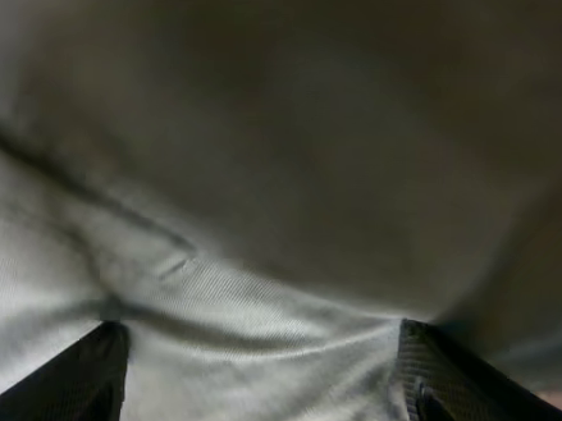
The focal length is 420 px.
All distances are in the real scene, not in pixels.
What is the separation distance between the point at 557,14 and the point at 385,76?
0.03 meters

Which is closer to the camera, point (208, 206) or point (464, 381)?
point (464, 381)

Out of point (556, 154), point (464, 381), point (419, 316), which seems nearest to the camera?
point (464, 381)

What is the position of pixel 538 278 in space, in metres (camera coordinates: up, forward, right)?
(-0.017, 0.106, 0.064)

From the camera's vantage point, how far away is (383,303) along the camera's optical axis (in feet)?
0.36

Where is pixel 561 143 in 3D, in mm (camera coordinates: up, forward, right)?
(14, 89, 59)

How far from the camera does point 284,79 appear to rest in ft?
0.26

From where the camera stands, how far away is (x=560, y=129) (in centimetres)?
8.8

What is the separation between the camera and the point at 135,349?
0.371ft

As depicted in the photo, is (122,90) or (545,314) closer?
(122,90)

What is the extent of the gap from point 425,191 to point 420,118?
17 millimetres

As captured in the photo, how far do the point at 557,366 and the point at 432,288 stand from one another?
52 mm

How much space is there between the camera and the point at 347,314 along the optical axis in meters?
0.11

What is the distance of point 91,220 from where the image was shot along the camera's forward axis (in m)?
0.09

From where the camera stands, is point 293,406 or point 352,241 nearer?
point 352,241

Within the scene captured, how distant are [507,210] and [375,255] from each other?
31 millimetres

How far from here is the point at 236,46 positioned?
7.7 centimetres

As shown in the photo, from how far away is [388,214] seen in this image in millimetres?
96

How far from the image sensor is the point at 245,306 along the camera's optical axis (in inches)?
4.22

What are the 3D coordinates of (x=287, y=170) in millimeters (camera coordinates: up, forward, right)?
(9, 89, 1)

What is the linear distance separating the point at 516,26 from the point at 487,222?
4.2 centimetres

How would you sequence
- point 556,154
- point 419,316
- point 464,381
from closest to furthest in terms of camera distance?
1. point 464,381
2. point 556,154
3. point 419,316

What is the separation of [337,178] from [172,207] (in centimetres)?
3.7
